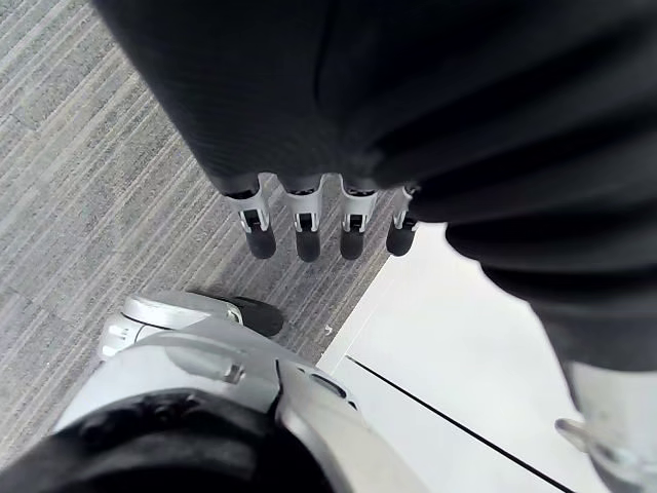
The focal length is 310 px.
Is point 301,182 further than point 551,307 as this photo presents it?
Yes

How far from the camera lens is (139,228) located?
558mm

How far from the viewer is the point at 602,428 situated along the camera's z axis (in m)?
0.123

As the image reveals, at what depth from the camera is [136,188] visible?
55.7 cm

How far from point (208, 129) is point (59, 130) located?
64.7 cm

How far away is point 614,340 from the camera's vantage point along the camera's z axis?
0.290ft

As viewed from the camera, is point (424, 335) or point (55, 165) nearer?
point (424, 335)

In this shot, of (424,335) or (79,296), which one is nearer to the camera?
(424,335)

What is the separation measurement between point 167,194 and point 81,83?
230 millimetres

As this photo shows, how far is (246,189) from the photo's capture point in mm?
145

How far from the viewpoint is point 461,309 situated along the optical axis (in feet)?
1.338

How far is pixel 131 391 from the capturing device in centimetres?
10.9

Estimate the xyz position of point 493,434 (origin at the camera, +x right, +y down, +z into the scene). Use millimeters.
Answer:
(142, 166, 287)

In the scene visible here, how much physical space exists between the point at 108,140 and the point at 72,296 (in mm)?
275

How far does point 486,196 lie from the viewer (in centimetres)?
7.3

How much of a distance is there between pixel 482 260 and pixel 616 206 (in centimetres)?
3.2

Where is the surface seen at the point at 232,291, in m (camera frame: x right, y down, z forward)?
(-0.204, 0.069, 0.599)
